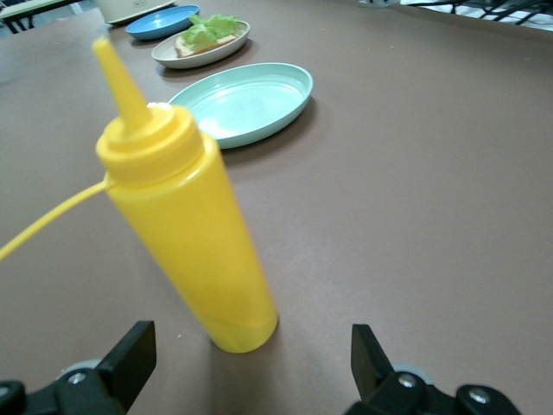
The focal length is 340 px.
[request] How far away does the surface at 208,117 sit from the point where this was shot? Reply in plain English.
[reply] 0.443 metres, roughly.
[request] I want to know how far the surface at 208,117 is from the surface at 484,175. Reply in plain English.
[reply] Roughly 0.326 metres.
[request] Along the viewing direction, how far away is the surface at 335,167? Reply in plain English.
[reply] It's 0.327 metres away.
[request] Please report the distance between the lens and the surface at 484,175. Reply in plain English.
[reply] Approximately 0.279 metres.
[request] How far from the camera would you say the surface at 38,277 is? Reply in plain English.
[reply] The surface at 38,277 sits about 0.302 metres away.
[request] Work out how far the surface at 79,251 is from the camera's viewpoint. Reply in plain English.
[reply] Close to 0.317 metres.
